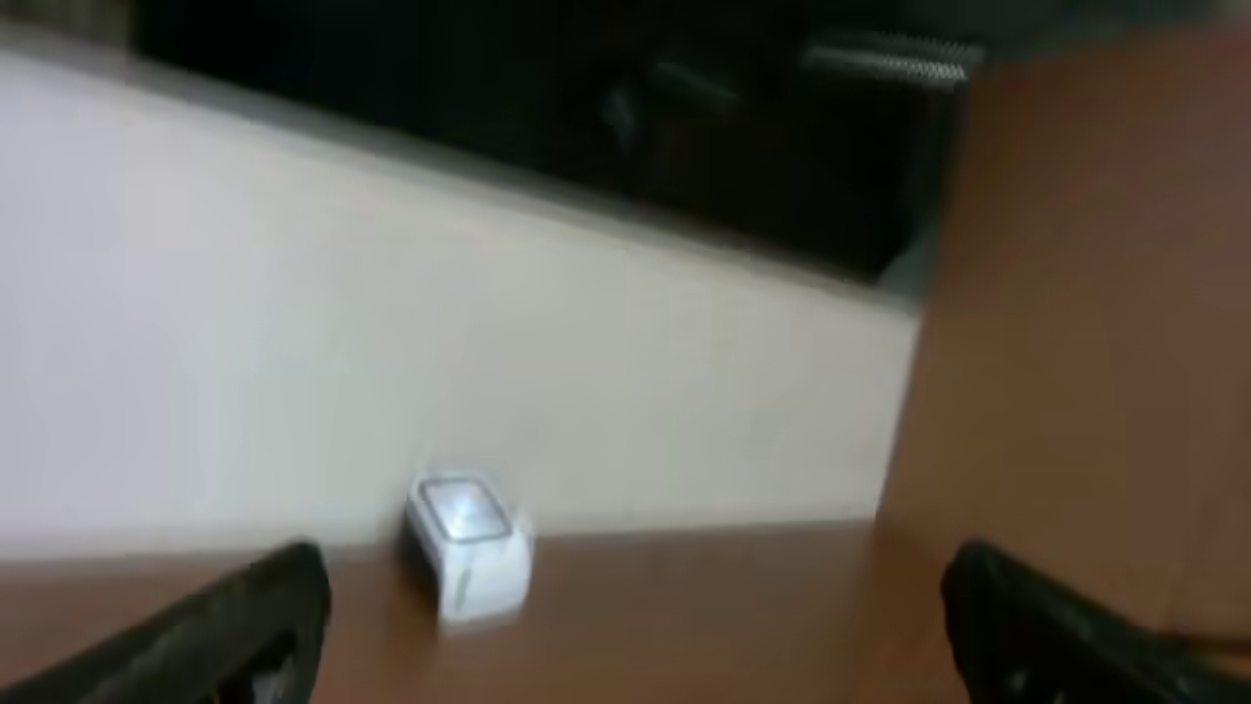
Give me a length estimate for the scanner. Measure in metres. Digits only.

0.13

